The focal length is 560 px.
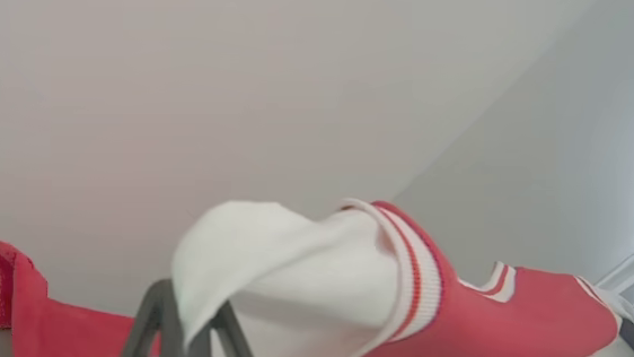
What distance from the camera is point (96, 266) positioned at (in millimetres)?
447

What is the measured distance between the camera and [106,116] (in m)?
0.378

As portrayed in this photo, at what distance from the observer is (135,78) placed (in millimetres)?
376

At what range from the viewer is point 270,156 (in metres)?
0.490

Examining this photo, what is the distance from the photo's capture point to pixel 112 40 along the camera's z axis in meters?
0.352

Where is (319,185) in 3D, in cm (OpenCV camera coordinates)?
(0.2, 0.8, 54.7)

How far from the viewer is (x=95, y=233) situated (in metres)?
0.430

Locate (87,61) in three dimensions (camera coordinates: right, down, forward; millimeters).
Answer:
(-149, -78, 348)

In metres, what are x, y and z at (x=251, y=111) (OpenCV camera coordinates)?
(-0.053, -0.054, 0.452)

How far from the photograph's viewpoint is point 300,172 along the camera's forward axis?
1.714 ft

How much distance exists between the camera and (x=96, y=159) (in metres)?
0.393

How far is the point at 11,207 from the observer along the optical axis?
374 mm
